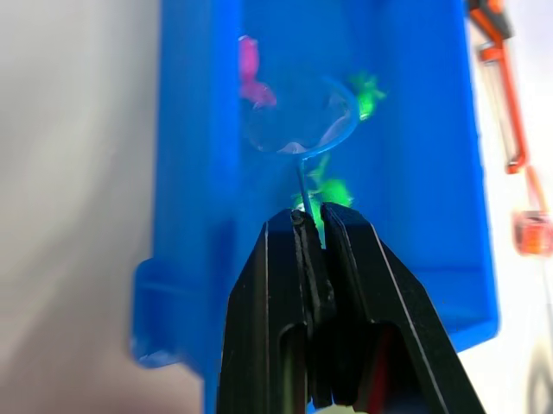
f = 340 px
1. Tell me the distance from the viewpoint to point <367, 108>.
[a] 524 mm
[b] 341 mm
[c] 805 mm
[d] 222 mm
[d] 222 mm
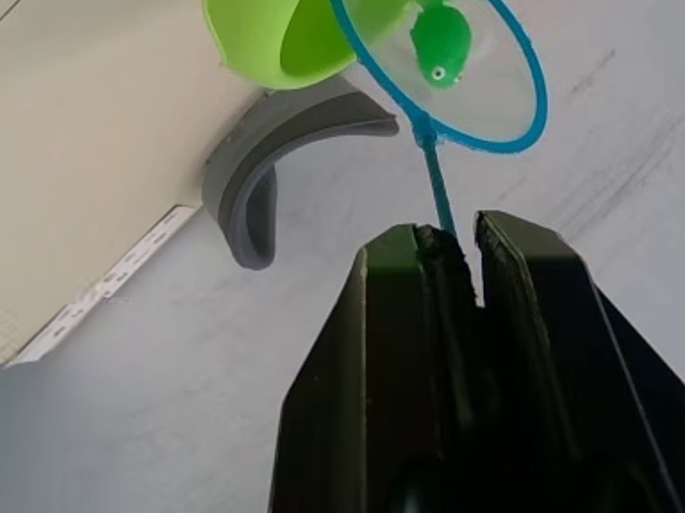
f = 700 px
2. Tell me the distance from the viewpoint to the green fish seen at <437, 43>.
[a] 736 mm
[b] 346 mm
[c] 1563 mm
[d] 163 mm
[d] 163 mm
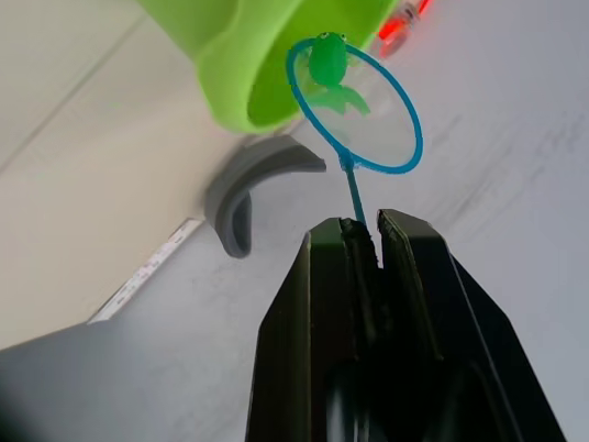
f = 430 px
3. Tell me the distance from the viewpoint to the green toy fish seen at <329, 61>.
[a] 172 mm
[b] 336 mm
[a] 172 mm
